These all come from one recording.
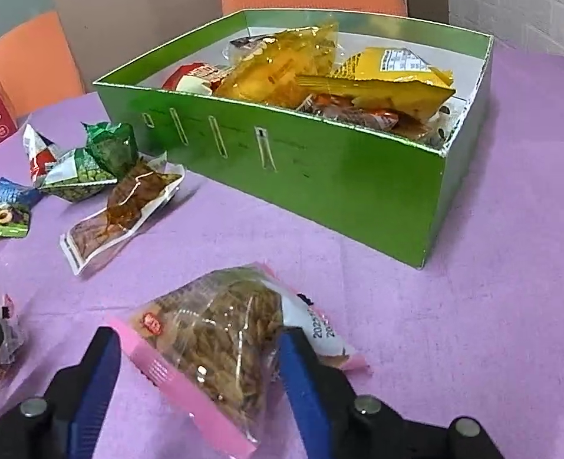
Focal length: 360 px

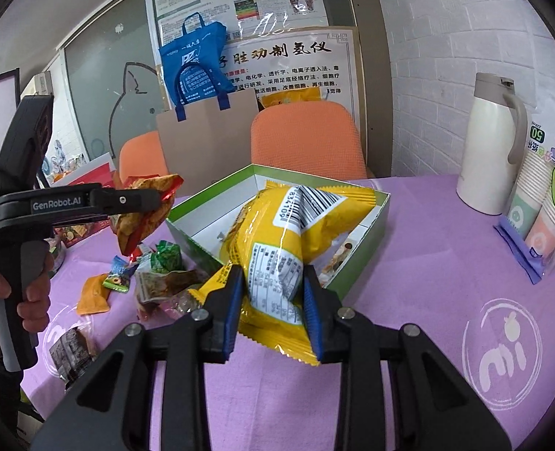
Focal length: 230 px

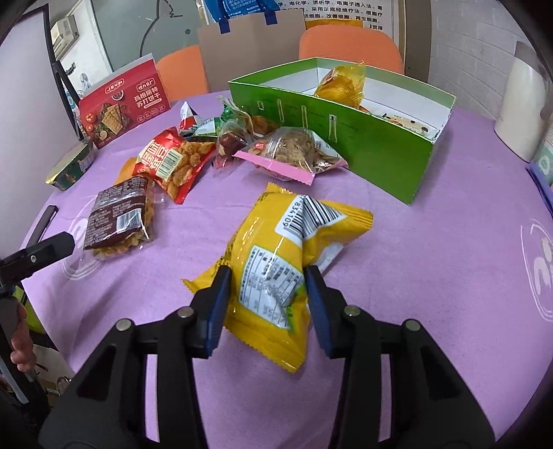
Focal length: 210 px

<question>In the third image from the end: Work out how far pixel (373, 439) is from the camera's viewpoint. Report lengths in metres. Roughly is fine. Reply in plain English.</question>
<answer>That's 0.07 m.</answer>
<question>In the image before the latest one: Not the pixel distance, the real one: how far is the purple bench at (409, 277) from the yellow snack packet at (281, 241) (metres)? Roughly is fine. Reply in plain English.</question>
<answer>I get 0.22 m.</answer>
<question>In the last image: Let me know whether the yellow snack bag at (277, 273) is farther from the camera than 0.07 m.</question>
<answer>Yes.</answer>
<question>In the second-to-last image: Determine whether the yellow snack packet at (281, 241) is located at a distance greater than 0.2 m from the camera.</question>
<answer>No.</answer>
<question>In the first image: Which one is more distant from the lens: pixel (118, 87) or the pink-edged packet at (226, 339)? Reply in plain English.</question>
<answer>Looks like pixel (118, 87).</answer>
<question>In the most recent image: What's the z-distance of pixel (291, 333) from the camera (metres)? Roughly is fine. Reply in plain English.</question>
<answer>The depth is 0.10 m.</answer>
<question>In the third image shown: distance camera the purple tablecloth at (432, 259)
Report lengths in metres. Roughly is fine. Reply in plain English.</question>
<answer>I'd say 0.13 m.</answer>
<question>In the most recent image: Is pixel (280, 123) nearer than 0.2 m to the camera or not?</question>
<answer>No.</answer>
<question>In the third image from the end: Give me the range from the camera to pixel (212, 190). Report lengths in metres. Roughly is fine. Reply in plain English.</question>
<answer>Maybe 0.24 m.</answer>
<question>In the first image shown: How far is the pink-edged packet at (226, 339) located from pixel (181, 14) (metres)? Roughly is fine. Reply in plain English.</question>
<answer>Somewhere around 0.77 m.</answer>
